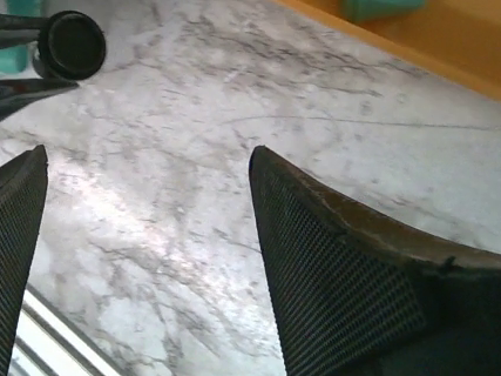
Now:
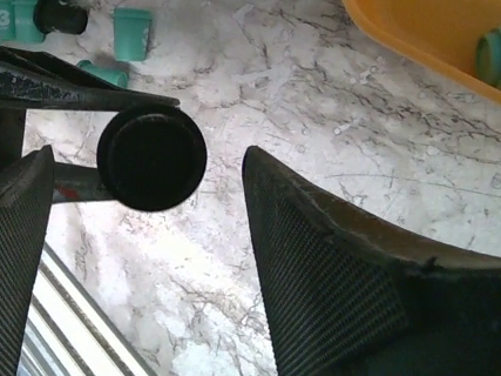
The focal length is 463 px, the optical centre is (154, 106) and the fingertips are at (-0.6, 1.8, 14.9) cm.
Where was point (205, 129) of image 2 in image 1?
[106, 92]
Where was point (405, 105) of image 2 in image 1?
[284, 47]
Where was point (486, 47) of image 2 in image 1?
out of view
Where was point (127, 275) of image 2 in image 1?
[47, 244]
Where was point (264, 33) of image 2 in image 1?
out of view
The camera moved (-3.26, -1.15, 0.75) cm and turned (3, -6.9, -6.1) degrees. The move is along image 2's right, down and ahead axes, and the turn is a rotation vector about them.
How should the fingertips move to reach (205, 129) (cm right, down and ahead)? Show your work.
Same point in image 1: (106, 92)
Lens distortion: small
With the camera's turn undone = (106, 92) rotated by (-3, 6.9, 6.1) degrees = (162, 114)
Shift in x = 162 - 205 = -43 px
Pixels from centre = 162 - 154 = 8 px
Depth = (focal length · move right - pixels from centre · move ahead) / shift = (463 · (-3.26) - 8 · 0.75) / (-43) = (-1509.38 - 6) / (-43) = -1515.38 / (-43) = 35.2 cm
Right of the camera = (x - centre x) · depth / focal length = (205 - 154) · 35.2 / 463 = 3.9 cm
Down from the camera = (y - centre y) · depth / focal length = (129 - 106) · 35.2 / 463 = 1.7 cm
Offset = (right, down, depth) - fingertips = (3.9, 1.7, 35.2) - (-0.6, 1.8, 14.9) = (4.5, -0.1, 20.3) cm
If I closed now, would that point be between the fingertips? no
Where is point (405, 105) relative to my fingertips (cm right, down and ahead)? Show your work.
Same point in image 1: (284, 47)
Lens distortion: small
With the camera's turn undone = (284, 47) rotated by (-3, 6.9, 6.1) degrees = (350, 87)
Shift in x = 350 - 405 = -55 px
Pixels from centre = 350 - 154 = 196 px
Depth = (focal length · move right - pixels from centre · move ahead) / shift = (463 · (-3.26) - 196 · 0.75) / (-55) = (-1509.38 - 147) / (-55) = -1656.38 / (-55) = 30.1 cm
Right of the camera = (x - centre x) · depth / focal length = (405 - 154) · 30.1 / 463 = 16.3 cm
Down from the camera = (y - centre y) · depth / focal length = (105 - 106) · 30.1 / 463 = -0.1 cm
Offset = (right, down, depth) - fingertips = (16.3, -0.1, 30.1) - (-0.6, 1.8, 14.9) = (16.9, -1.9, 15.2) cm
If I closed now, would that point be between the fingertips? no
